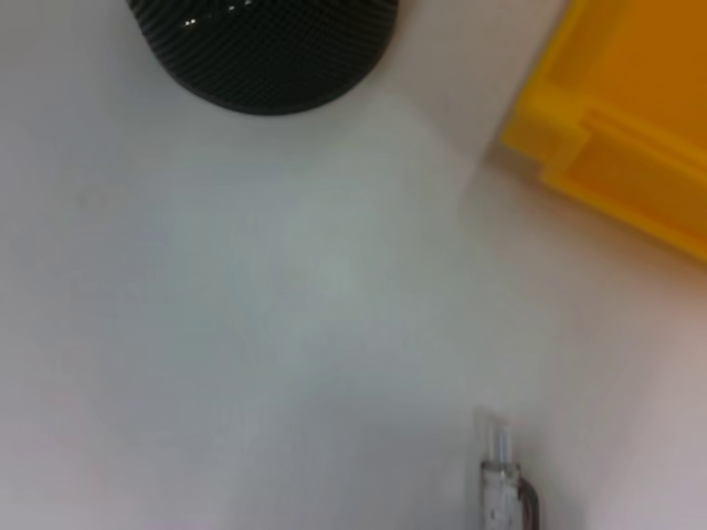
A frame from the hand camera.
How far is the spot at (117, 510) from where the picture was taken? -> That's 17.9 centimetres.
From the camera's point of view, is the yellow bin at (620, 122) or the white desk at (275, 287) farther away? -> The white desk lies farther out.
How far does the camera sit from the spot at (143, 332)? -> The camera is 18.7 centimetres from the spot at (143, 332).
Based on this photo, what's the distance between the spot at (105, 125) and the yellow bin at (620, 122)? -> Around 14.0 centimetres, point to point.
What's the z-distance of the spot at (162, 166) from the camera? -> Depth: 19.5 centimetres.
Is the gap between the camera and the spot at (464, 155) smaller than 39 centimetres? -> yes
